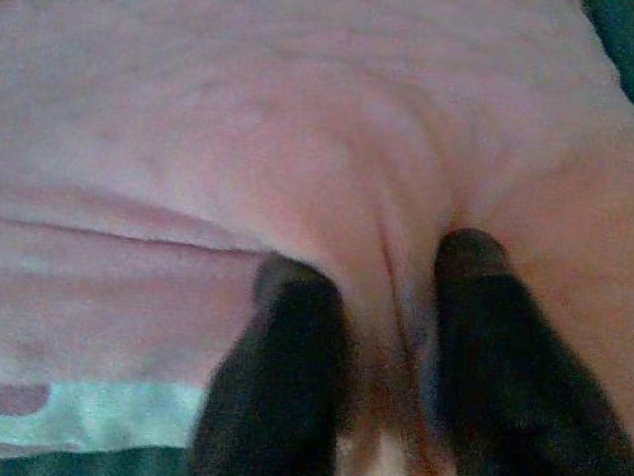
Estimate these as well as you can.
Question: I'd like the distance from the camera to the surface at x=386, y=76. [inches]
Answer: 4.9

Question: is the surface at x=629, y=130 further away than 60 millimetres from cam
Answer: Yes.

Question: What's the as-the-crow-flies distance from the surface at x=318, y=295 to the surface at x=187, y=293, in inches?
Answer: 1.7

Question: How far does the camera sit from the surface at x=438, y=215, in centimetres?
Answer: 9.6

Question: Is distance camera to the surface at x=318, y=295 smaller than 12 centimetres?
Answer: Yes.

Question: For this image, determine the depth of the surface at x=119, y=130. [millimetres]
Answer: 128

